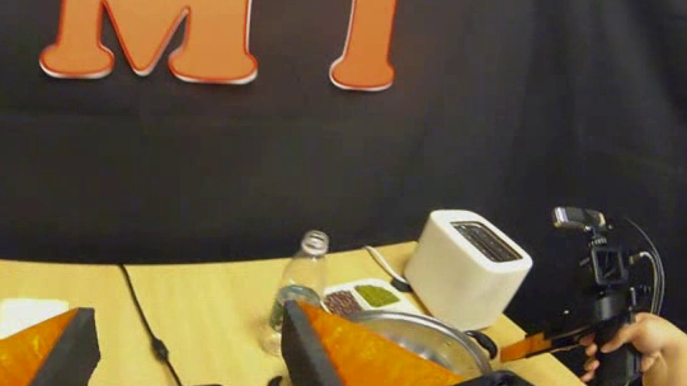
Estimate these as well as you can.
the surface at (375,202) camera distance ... 0.883 m
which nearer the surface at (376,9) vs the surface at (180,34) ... The surface at (180,34)
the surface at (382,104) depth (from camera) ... 0.749 m
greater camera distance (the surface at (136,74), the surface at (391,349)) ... The surface at (136,74)
